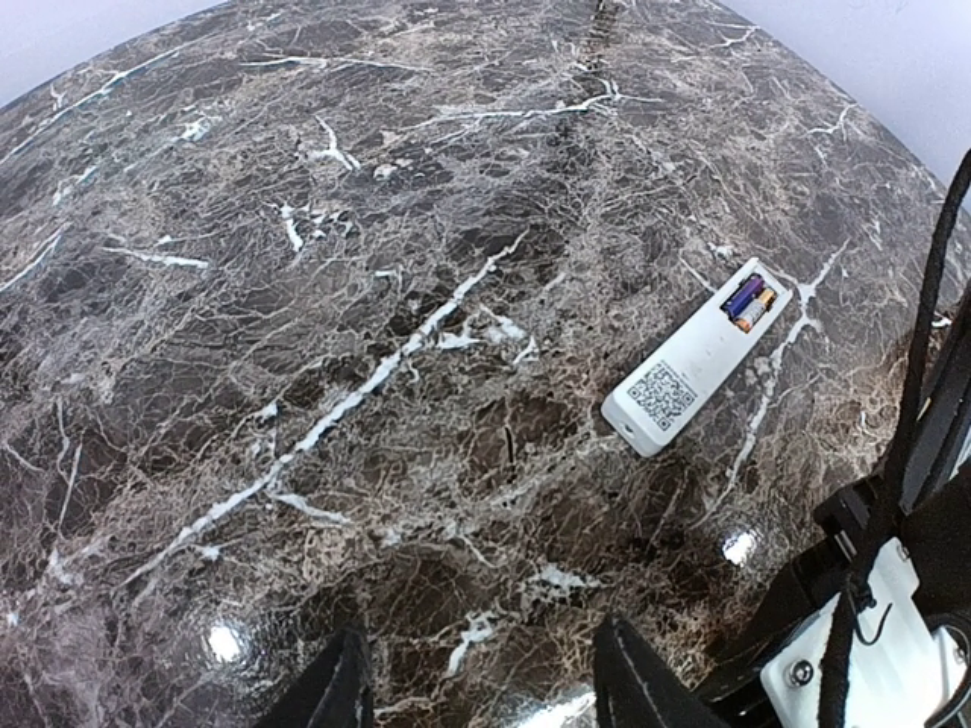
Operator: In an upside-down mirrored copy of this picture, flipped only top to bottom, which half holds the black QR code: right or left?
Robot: right
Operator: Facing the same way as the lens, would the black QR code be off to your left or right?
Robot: right
